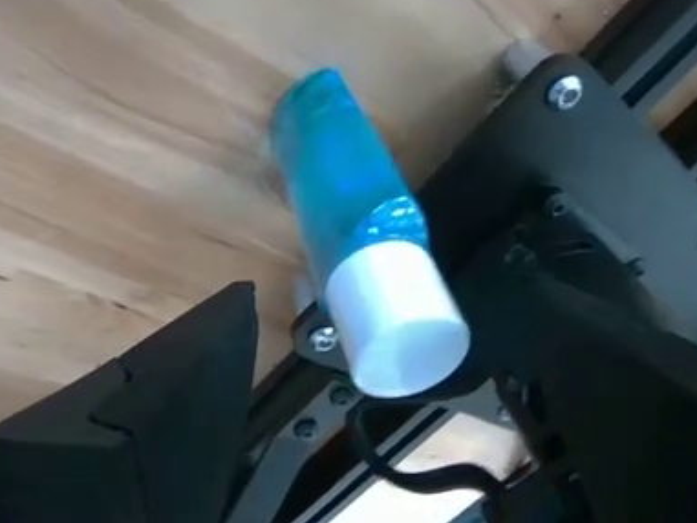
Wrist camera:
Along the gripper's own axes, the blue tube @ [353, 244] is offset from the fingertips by 0.9 centimetres to the left, 0.6 centimetres up and 1.1 centimetres forward.
